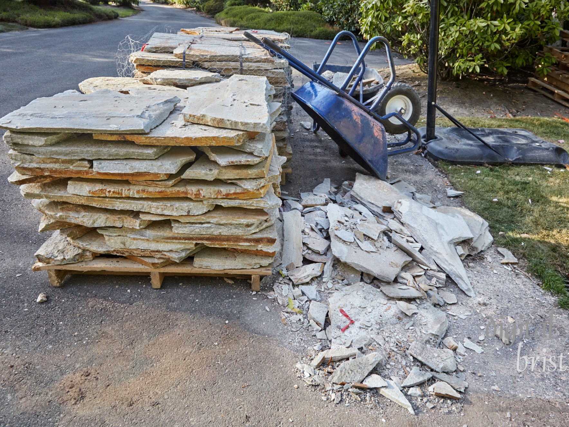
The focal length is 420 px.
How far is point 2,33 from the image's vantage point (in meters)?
13.2

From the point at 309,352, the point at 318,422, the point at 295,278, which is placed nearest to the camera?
the point at 318,422

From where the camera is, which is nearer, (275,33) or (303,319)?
(303,319)

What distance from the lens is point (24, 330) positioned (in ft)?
9.62

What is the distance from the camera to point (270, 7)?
2195 centimetres

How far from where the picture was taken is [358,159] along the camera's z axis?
15.6 feet

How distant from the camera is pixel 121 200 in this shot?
3083mm

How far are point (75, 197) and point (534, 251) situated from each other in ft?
13.0

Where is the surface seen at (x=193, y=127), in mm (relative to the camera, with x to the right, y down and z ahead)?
(-655, -618, 3026)

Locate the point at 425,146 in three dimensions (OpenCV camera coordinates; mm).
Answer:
(2052, -976, 6055)

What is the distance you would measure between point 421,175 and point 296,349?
11.4ft

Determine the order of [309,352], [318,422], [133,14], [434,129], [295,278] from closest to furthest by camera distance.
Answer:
[318,422] → [309,352] → [295,278] → [434,129] → [133,14]

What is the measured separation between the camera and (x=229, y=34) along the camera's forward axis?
5993mm

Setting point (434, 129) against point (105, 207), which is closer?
point (105, 207)

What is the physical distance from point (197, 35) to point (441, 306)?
4.68 meters

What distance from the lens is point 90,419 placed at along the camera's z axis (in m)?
2.36

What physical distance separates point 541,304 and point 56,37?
15.4m

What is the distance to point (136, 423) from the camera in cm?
234

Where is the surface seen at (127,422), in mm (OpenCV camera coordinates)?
(-875, 1159, 2348)

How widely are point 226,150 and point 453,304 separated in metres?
2.15

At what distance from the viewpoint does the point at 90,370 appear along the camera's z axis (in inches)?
105

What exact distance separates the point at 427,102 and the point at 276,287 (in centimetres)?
389

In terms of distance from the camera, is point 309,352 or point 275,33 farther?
point 275,33
